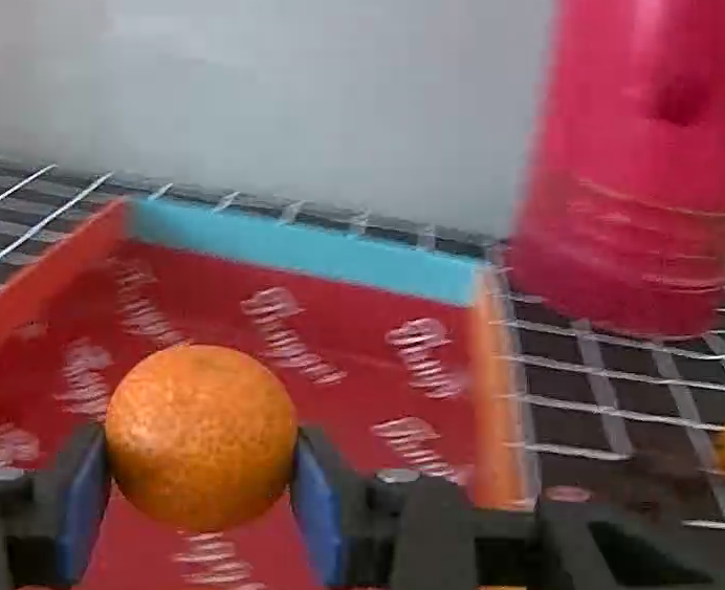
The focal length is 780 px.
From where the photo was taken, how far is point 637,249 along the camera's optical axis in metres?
0.42

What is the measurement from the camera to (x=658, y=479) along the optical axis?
0.27 m

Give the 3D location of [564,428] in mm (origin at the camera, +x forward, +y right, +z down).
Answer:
(338, 91, 59)

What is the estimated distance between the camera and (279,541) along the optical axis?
0.24 meters

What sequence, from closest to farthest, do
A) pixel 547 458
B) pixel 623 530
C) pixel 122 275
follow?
pixel 623 530
pixel 547 458
pixel 122 275

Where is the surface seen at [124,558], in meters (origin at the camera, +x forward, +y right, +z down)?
(0.220, -0.069, 0.080)

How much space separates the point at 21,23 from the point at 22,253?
24.2 centimetres

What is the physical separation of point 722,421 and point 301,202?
0.33 meters

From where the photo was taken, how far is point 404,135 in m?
0.55

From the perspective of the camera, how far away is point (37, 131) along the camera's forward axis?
565 millimetres

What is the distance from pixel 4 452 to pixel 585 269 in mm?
322

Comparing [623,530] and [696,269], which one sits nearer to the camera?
[623,530]

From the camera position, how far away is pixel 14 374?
10.01 inches

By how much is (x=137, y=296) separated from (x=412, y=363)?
13.1 centimetres

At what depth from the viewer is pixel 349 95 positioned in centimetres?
54.5

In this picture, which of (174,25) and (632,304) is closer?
(632,304)

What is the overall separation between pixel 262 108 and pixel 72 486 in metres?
0.48

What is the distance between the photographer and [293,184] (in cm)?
57.0

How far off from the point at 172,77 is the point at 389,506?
19.76 inches

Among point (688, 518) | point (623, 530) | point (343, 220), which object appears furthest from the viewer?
point (343, 220)

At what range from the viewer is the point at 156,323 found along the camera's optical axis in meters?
0.35

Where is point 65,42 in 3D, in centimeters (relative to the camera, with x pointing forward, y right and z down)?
(53.9, -22.0, -19.2)

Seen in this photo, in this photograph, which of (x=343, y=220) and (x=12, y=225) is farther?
(x=343, y=220)
